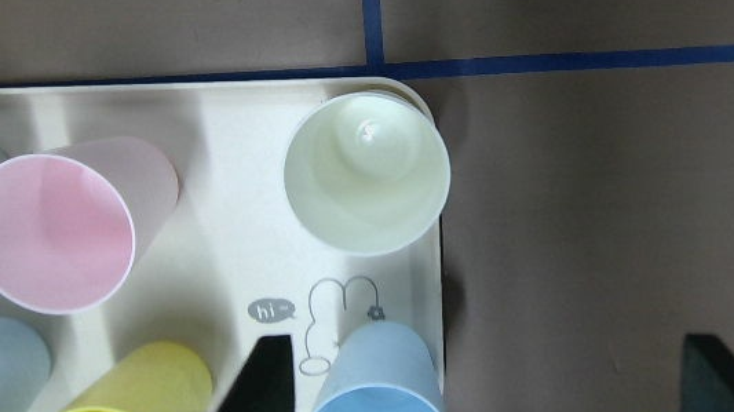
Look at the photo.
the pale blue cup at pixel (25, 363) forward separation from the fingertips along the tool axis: 0.187 m
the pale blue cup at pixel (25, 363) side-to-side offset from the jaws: left: 0.251 m
